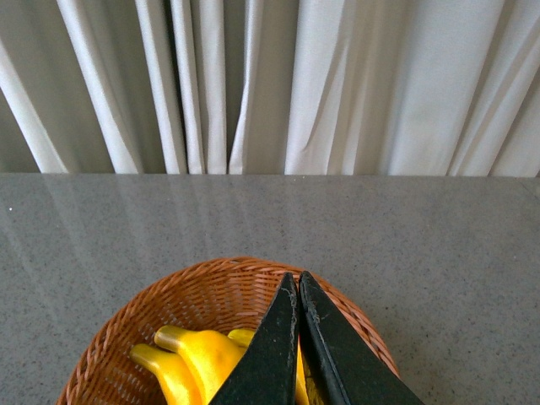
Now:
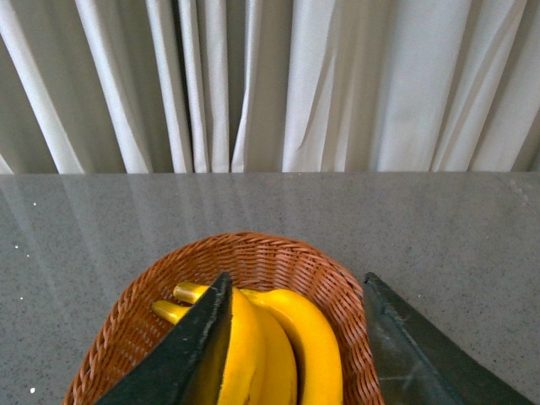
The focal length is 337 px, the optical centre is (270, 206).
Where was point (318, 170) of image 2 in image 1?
[324, 172]
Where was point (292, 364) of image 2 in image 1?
out of view
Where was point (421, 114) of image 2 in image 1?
[441, 114]
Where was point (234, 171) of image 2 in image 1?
[231, 173]
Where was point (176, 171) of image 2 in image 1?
[169, 172]
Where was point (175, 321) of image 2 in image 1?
[157, 372]
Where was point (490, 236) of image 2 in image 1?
[518, 256]
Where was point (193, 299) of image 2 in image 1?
[177, 348]
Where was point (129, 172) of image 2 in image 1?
[117, 172]
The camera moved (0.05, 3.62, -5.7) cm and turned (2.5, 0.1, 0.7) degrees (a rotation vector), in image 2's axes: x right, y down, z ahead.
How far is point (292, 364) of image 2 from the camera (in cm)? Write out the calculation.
Same point in image 1: out of view, so can't triangulate
Depth by eye ≈ 27.4 cm
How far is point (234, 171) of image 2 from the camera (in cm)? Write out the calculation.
Same point in image 1: (231, 173)
Lens distortion: small
With the camera's turn undone = (231, 173) rotated by (-2.5, -0.1, -0.7) degrees = (230, 188)
Disparity in y = 188 − 171 = 17 px
Pixels from centre = 188 − 206 = -18 px
Depth = (focal length × move down − pixels from centre × move ahead) / disparity = (337 × 3.62 − (-18) × (-5.7)) / 17 = (1219.94 − 102.6) / 17 = 1117.34 / 17 = 65.7 cm
